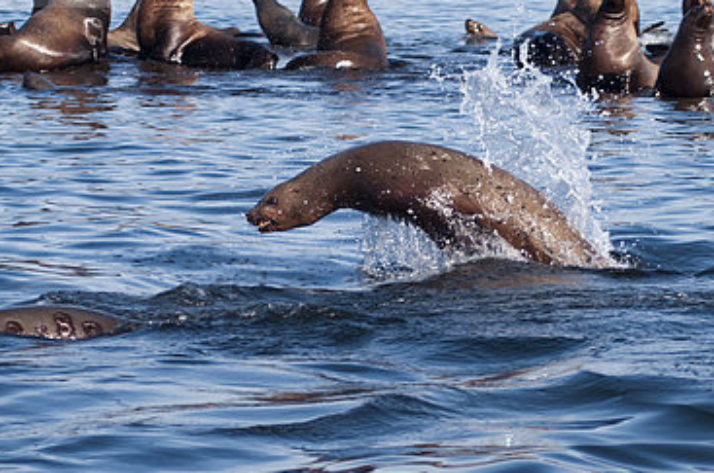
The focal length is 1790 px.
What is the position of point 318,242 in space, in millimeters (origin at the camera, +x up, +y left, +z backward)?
(-33, 218, -10044)

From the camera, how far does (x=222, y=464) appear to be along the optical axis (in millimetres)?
5758

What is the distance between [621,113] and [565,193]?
18.7ft

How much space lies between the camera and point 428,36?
975 inches

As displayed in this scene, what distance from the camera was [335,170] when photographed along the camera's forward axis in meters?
7.93

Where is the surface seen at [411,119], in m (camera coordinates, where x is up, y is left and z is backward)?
(1.02, -0.47, -15.59)

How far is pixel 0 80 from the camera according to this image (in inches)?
735

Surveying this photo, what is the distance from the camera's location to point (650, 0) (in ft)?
111

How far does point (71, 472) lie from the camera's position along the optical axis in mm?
5676

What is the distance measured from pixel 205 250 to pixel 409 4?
22917 millimetres

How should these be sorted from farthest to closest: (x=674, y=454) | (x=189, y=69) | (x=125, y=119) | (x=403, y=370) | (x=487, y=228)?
(x=189, y=69) → (x=125, y=119) → (x=487, y=228) → (x=403, y=370) → (x=674, y=454)

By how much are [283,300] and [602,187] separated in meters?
4.53

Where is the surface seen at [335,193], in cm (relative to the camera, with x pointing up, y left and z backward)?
(19, 9, -793)

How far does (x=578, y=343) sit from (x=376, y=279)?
5.71 ft

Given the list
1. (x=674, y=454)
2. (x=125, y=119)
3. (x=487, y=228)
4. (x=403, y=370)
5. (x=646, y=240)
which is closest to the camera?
(x=674, y=454)

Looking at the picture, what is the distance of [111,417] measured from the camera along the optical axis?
6.31m

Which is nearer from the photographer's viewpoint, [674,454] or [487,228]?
[674,454]

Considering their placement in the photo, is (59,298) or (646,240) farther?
(646,240)

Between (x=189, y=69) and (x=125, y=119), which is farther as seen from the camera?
(x=189, y=69)

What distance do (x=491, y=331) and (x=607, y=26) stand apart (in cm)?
1006

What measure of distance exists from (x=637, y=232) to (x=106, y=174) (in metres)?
4.40

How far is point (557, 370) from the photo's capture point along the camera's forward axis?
6.74 metres

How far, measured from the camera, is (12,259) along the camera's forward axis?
960cm
